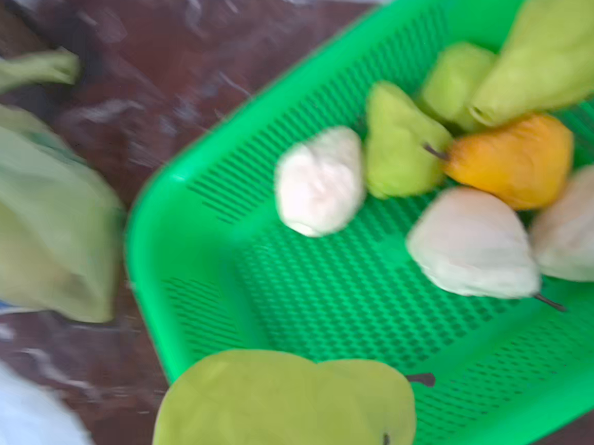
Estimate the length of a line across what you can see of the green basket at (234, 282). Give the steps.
Real size ≈ 27.1 cm
Opposite edges: (355, 25), (577, 416)
Size in the image = √((577 - 355)² + (416 - 25)²) = 450 px
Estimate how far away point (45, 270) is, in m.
0.323
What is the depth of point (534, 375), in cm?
20.4
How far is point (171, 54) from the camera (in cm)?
43.7
